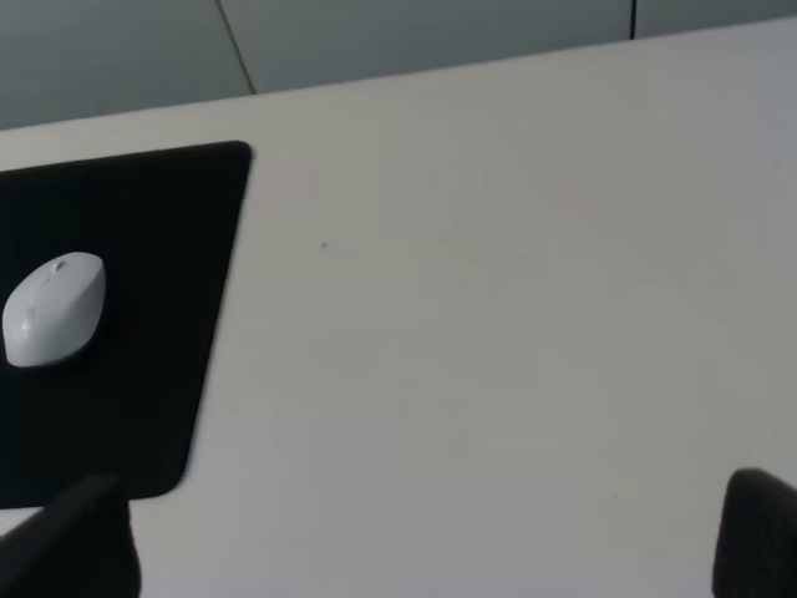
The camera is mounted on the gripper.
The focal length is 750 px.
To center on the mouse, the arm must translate left.
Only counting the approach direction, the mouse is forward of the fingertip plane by 14 inches.
